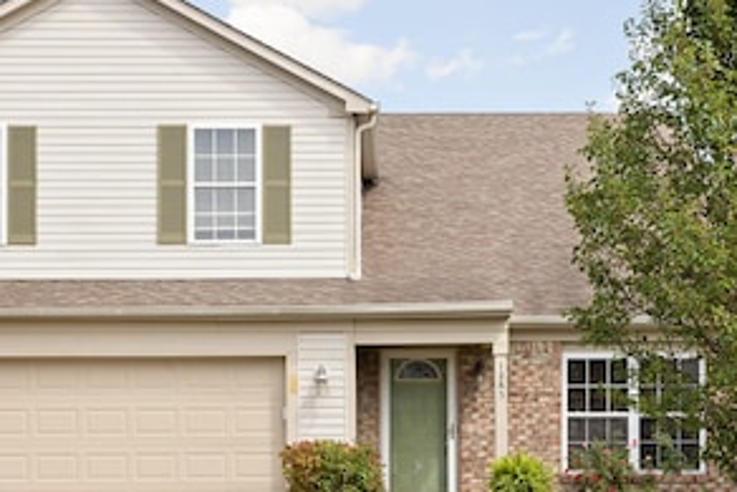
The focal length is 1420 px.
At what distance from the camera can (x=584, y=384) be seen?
19.1 metres

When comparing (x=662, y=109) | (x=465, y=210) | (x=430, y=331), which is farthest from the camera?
(x=465, y=210)

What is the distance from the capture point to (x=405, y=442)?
19077 mm

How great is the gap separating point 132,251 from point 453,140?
6.78 meters

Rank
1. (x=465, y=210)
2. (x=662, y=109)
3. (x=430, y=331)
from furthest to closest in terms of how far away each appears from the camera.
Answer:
(x=465, y=210)
(x=430, y=331)
(x=662, y=109)

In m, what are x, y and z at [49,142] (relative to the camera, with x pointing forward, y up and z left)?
(19.14, 1.37, 4.23)

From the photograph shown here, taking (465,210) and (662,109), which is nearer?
(662,109)

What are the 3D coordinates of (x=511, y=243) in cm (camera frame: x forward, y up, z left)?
(2065, 4, -208)

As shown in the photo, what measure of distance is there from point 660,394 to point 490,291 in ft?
17.2

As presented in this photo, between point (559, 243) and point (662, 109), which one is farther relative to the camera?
point (559, 243)

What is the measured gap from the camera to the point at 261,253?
19.0 metres

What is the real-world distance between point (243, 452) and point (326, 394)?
1319mm

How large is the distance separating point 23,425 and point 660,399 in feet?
29.1

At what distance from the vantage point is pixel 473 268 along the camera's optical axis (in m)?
19.8

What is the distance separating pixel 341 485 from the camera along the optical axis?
1688 cm

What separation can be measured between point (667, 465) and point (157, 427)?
7366 millimetres

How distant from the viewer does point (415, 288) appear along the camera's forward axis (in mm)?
18591

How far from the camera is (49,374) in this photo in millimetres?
18412

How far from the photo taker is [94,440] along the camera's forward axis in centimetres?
1833

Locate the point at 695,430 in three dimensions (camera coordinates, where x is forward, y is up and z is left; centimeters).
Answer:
(1319, -173, -306)

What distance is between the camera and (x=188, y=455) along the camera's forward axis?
18325 millimetres

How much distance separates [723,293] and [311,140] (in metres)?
7.94

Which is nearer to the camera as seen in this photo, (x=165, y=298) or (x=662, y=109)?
(x=662, y=109)
